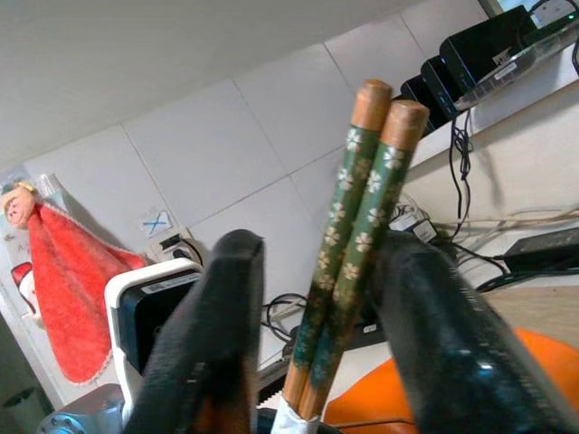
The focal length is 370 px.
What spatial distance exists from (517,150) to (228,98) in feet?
2.145

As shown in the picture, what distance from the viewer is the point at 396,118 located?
7.4 cm

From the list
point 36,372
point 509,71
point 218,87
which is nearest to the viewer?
point 509,71

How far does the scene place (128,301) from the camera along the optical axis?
0.177 m

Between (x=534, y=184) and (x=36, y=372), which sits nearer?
(x=534, y=184)

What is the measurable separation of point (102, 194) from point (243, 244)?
848mm

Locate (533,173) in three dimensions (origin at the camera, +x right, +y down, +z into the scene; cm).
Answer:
(36.5, -5.7, 53.5)

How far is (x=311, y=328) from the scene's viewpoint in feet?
0.306

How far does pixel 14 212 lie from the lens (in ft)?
2.458

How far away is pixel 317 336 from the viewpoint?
0.094 metres

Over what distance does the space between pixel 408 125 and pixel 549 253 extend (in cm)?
54.2

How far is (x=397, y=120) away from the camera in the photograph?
73 mm

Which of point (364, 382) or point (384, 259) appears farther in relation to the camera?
point (364, 382)

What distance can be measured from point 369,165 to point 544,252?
54.2 cm

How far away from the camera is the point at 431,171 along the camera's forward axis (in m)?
0.715

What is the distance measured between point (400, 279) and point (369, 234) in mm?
13

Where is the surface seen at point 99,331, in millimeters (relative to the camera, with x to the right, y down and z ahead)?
(-370, 235, 709)

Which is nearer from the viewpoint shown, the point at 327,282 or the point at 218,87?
the point at 327,282

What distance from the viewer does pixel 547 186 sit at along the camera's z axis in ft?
1.725

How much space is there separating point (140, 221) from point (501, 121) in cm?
73.7

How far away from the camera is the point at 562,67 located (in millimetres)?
420

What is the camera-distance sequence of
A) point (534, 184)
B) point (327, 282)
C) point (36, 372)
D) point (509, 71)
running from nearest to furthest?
point (327, 282) → point (509, 71) → point (534, 184) → point (36, 372)

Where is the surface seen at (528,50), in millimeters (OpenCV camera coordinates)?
(282, -189, 422)
